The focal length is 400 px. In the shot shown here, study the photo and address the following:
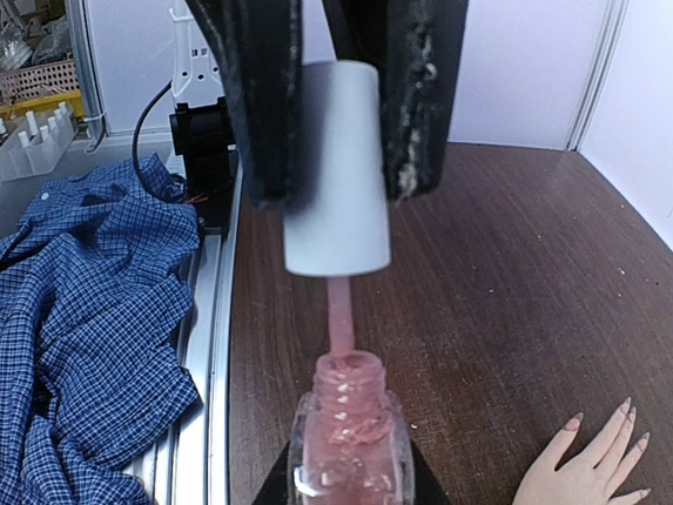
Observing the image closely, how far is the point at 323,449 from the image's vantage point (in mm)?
61

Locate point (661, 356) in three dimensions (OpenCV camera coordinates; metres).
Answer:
(0.400, 0.130, 0.365)

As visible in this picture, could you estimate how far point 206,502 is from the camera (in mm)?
252

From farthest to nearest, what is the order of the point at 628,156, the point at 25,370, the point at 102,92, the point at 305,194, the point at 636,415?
the point at 628,156 → the point at 102,92 → the point at 636,415 → the point at 25,370 → the point at 305,194

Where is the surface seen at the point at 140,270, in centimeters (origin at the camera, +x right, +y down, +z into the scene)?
(-21.0, 2.0, 39.2)

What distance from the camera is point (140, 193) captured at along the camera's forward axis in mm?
403

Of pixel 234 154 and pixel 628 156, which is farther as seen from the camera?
pixel 628 156

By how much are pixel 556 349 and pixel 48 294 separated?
21.08 inches

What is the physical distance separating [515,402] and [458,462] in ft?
0.280

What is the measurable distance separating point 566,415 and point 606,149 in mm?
651

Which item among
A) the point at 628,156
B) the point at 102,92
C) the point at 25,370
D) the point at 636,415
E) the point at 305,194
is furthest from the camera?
the point at 628,156

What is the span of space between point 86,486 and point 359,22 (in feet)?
0.974

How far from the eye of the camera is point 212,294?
1.331ft

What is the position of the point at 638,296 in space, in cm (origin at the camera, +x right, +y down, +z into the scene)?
(41.7, 6.3, 44.0)

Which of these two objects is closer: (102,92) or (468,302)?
(468,302)

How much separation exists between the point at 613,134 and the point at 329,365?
0.890 m

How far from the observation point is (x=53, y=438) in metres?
0.226

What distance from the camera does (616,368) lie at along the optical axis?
356mm

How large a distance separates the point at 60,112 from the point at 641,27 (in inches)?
44.91

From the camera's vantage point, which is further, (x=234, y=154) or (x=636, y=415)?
(x=234, y=154)

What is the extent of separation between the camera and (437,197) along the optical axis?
56.9 centimetres

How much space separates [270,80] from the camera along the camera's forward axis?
0.042 m

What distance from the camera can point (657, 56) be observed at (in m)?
0.524
